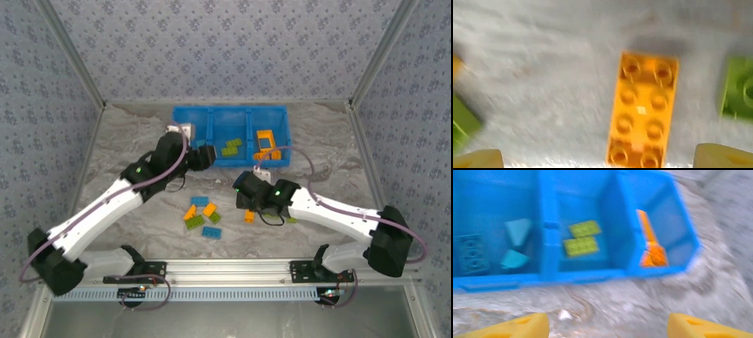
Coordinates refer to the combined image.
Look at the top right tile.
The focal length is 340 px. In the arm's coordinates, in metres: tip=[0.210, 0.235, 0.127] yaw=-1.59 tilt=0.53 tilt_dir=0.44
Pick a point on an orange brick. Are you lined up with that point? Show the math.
Orange brick: at (641, 110)
Spot straight below the gripper: (641, 105)
Gap right in the image ≈ 0.000 m
Gap up in the image ≈ -0.004 m
Image right, in the arm's axes = (cos(yaw), sin(yaw)) = (cos(-1.59), sin(-1.59)) = (-0.019, -1.000)
Image up, in the arm's axes = (-sin(yaw), cos(yaw)) = (1.000, -0.019)
Move = gap right * image right + gap up * image up = 0.000 * (-0.019, -1.000) + (-0.004) * (1.000, -0.019) = (-0.004, 0.000) m
New position = tip + move = (0.210, 0.235) + (-0.004, 0.000) = (0.206, 0.235) m
Distance to move = sqrt((-0.004)^2 + 0.000^2) = 0.004 m
Lined up (within 0.02 m)? 0.004 < 0.02, so yes
